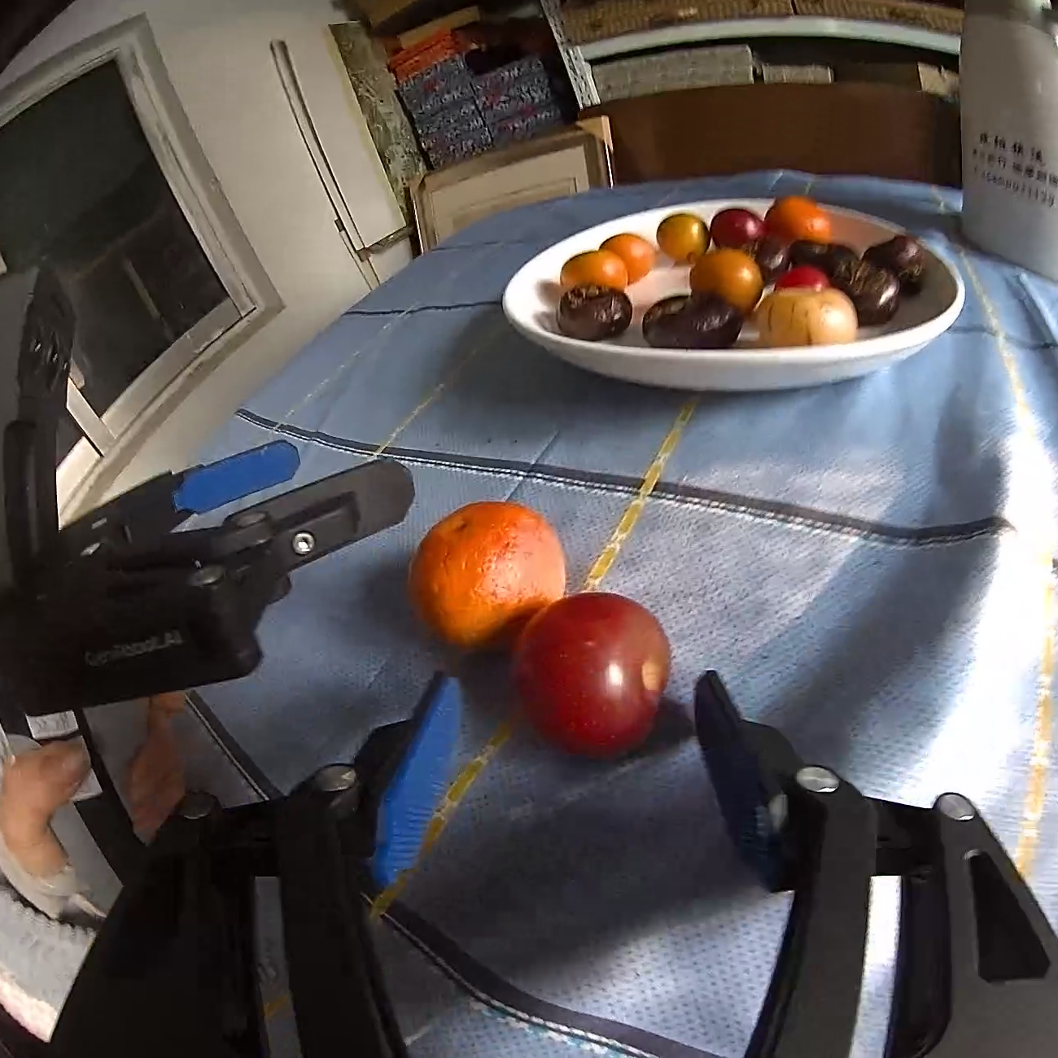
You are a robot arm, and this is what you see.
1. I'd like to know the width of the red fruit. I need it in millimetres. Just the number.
38
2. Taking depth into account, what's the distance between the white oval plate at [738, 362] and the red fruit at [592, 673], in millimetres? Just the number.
115
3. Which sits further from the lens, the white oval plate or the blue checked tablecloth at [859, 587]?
white oval plate
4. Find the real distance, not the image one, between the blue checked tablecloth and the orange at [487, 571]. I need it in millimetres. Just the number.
108
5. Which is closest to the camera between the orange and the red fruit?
red fruit
